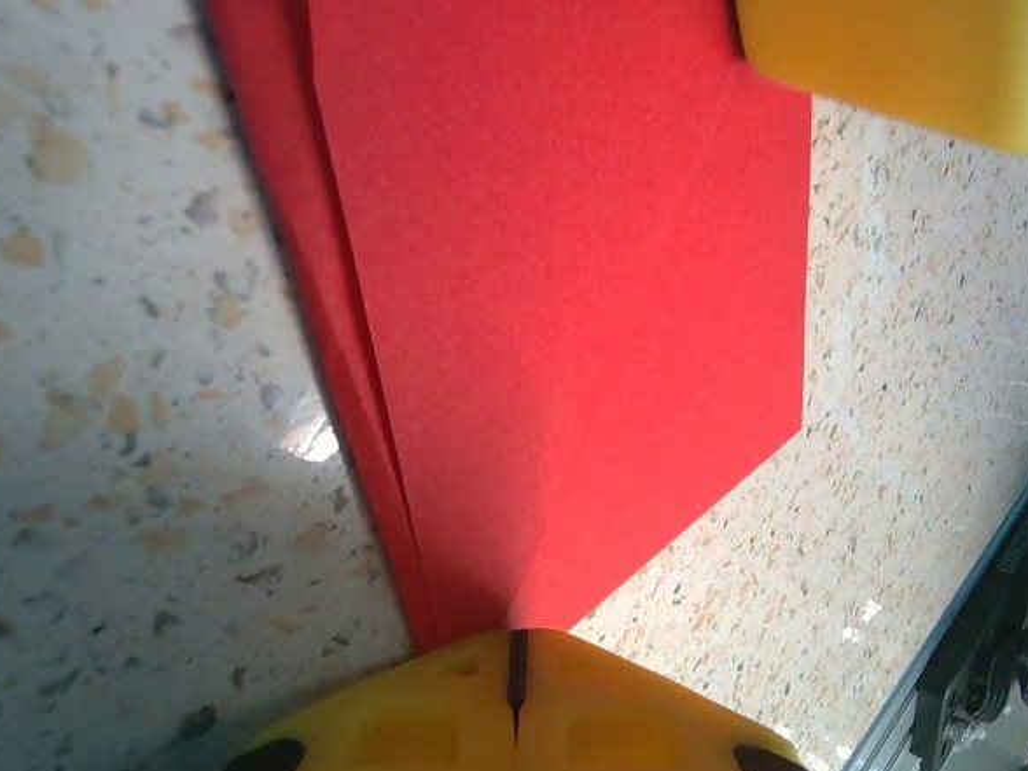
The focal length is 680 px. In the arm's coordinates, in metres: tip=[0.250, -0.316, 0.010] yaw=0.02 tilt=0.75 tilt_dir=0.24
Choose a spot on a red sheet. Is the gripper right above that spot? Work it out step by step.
Red sheet: pixel (555, 292)
Where the gripper would land: (506, 661)
Offset right in the image ≈ 0.007 m
Offset up in the image ≈ 0.050 m
Image right, in the arm's axes = (cos(yaw), sin(yaw)) = (cos(0.02), sin(0.02)) = (1.000, 0.020)
Image up, in the arm's axes = (-sin(yaw), cos(yaw)) = (-0.020, 1.000)
Move = offset right × image right + offset up × image up = 0.007 × (1.000, 0.020) + 0.050 × (-0.020, 1.000) = (0.006, 0.050) m
Goal = tip + move = (0.250, -0.316) + (0.006, 0.050) = (0.256, -0.266) m
Length of the move = √(0.006² + 0.050²) = 0.050 m
Lined up (within 0.02 m)? 0.050 ≥ 0.02, so no
